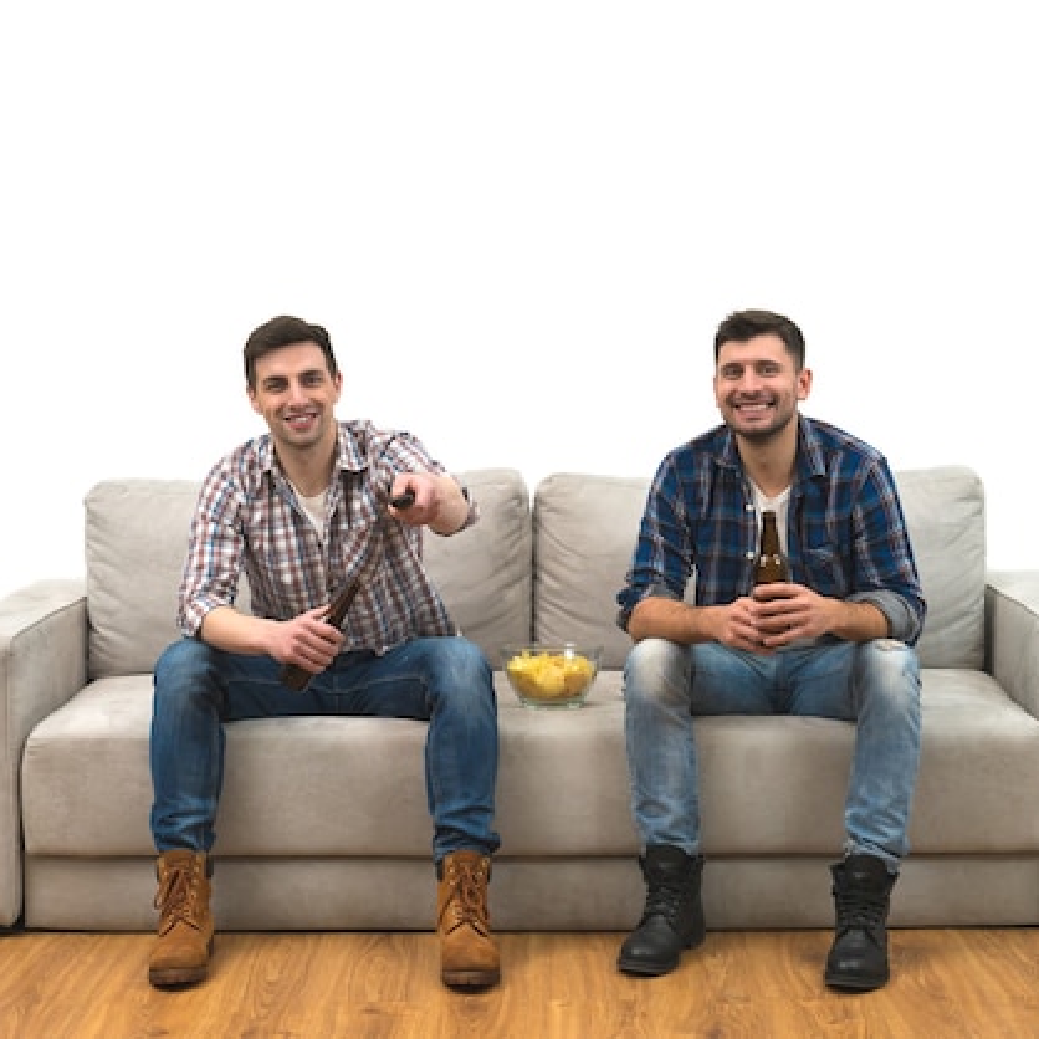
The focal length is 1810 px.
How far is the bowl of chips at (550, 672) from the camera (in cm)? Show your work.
Edges: (503, 671), (598, 671)
Physical span ≈ 16.9 cm
Apparent span = 598 - 503 = 95 px
Distance = focal length * physical span / apparent span = 1810 * 16.9 / 95 = 322.0 cm
